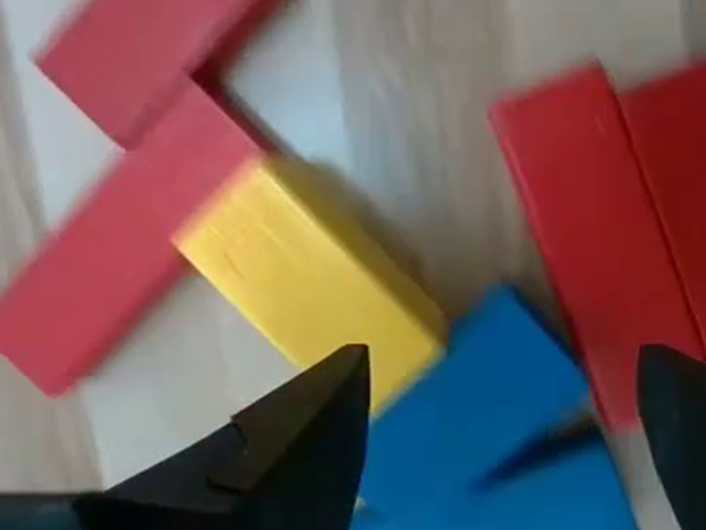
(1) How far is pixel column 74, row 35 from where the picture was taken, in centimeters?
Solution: Close to 15.7 cm.
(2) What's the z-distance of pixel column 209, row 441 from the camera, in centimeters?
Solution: That's 7.1 cm.
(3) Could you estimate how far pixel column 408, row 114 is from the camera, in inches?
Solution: Its depth is about 6.3 in.
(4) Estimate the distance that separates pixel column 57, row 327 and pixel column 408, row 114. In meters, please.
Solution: The distance is about 0.106 m.
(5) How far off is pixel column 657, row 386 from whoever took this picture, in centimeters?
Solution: I'd estimate 8.8 cm.
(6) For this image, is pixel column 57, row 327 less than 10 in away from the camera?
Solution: yes
